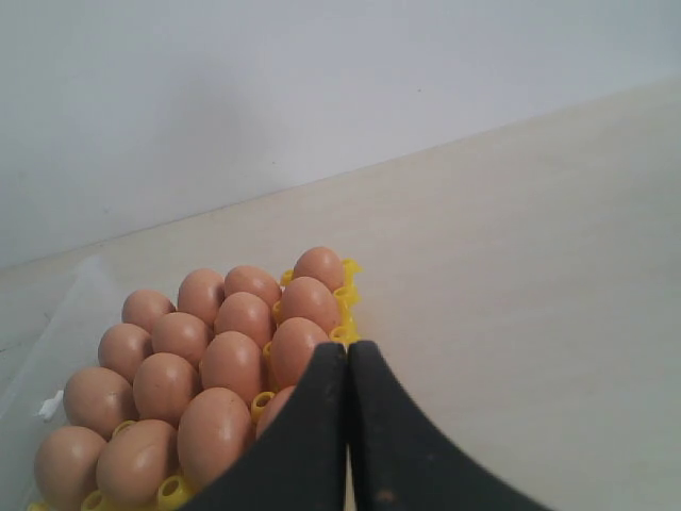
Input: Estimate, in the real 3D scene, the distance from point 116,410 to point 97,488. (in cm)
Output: About 5.3 cm
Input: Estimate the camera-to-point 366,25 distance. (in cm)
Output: About 61.0 cm
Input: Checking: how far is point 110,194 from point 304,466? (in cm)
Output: About 72.2 cm
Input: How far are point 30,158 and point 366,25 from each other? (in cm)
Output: About 46.2 cm
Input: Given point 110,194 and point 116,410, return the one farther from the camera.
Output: Point 110,194
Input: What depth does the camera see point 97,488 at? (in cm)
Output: About 30.9 cm
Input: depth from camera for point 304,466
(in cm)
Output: About 7.1 cm
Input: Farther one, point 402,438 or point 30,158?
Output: Point 30,158
